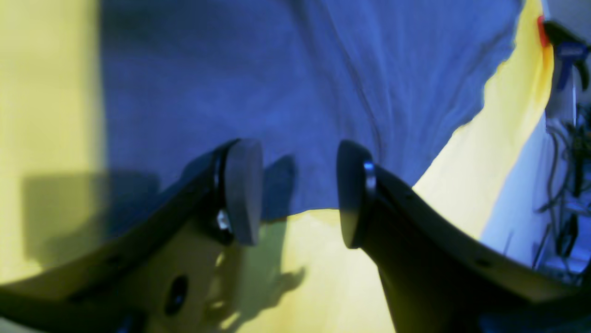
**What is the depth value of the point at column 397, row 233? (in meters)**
0.073 m.

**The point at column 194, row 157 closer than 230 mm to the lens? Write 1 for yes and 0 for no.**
1

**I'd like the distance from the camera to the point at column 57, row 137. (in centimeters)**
9.0 cm.

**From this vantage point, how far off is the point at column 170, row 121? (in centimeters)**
11.1 cm.

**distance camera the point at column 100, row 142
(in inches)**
3.8 in.

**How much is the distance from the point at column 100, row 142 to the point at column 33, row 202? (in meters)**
0.029 m.

